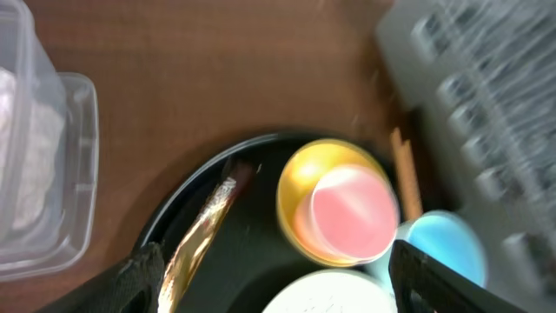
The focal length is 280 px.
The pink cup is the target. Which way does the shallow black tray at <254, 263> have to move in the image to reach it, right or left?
right
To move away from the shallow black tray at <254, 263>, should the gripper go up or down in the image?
up
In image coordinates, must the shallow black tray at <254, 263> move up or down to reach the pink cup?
up
